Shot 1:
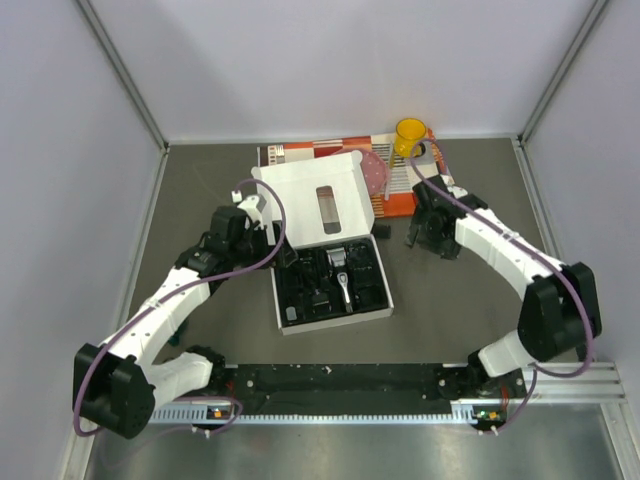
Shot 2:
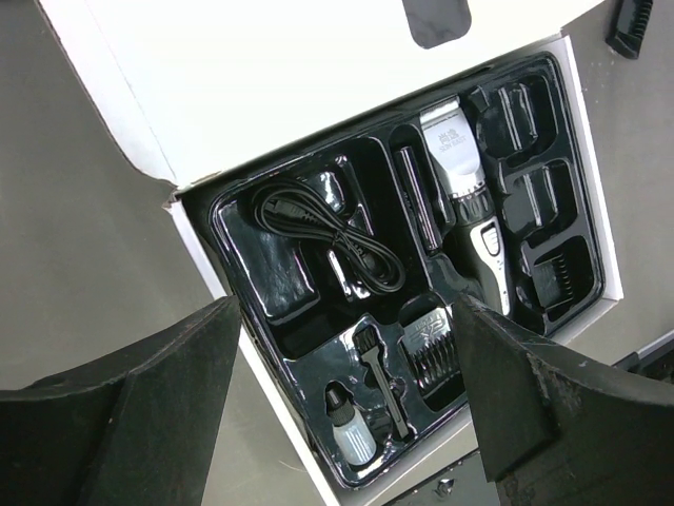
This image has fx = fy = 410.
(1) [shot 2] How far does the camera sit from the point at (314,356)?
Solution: about 22.5 cm
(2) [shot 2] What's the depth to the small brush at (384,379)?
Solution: about 24.9 cm
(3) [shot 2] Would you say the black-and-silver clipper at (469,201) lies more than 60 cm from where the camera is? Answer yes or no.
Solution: no
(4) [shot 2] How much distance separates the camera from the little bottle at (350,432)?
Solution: about 24.0 cm
